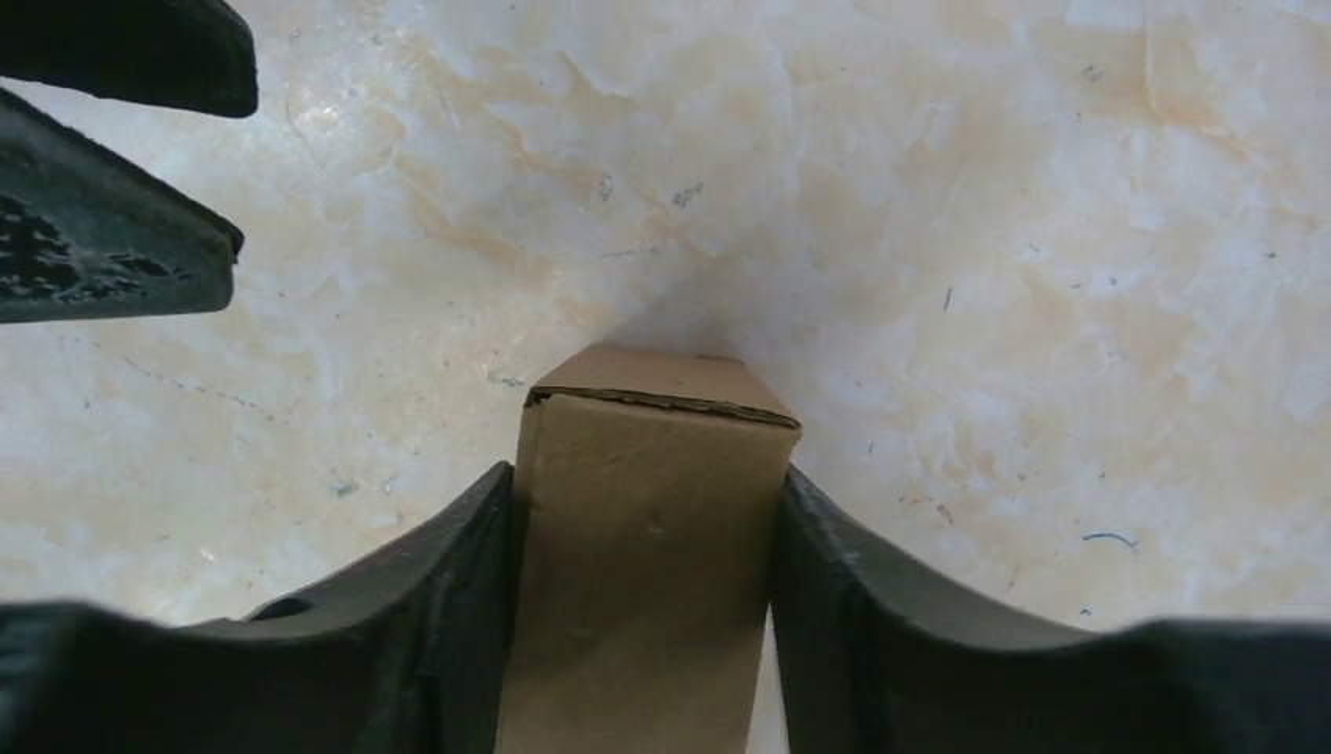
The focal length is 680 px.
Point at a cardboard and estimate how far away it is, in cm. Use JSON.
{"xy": [658, 439], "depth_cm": 12.0}
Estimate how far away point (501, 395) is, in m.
0.22
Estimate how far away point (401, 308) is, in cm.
21.3
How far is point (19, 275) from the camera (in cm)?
6.4
